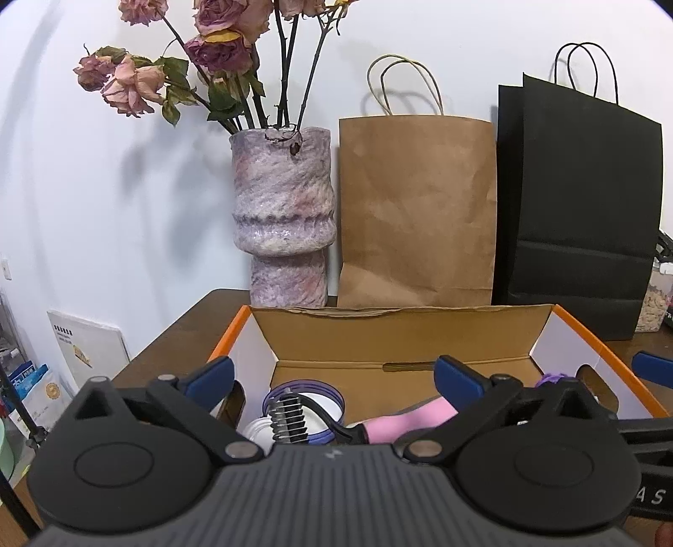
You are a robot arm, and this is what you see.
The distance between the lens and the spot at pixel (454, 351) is 306 millimeters.
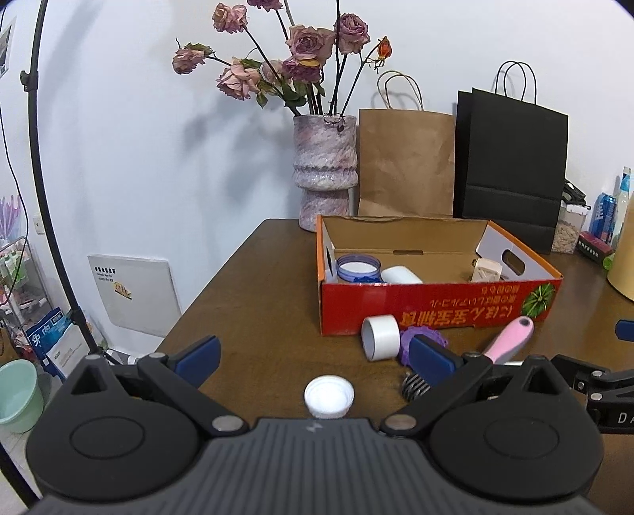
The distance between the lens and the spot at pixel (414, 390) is 232 millimeters.
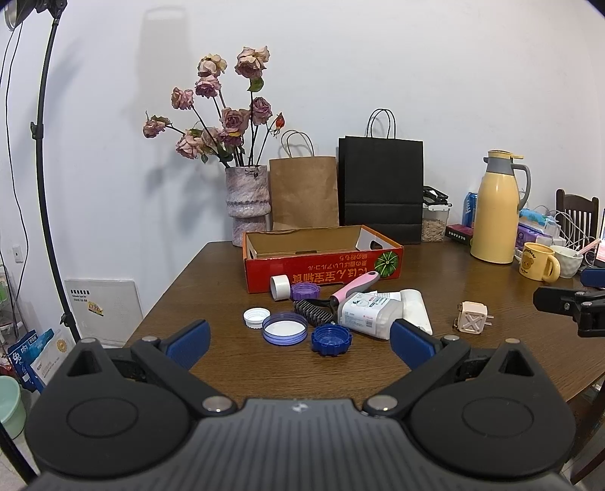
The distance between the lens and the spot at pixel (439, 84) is 801 millimeters.
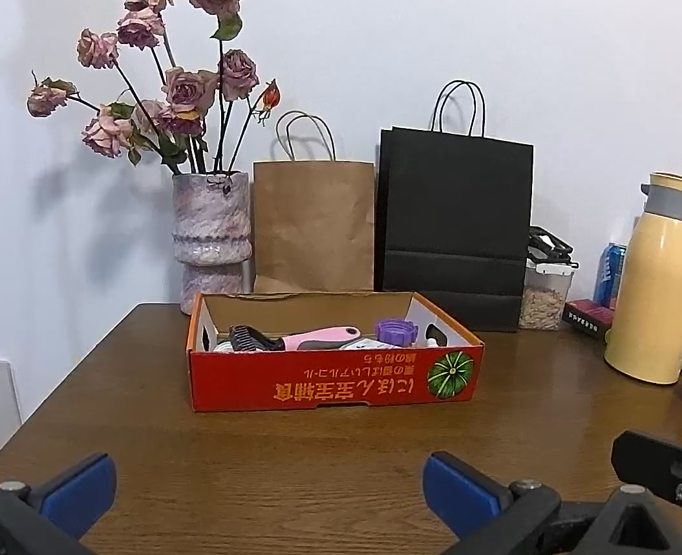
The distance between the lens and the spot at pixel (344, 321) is 732 millimeters.
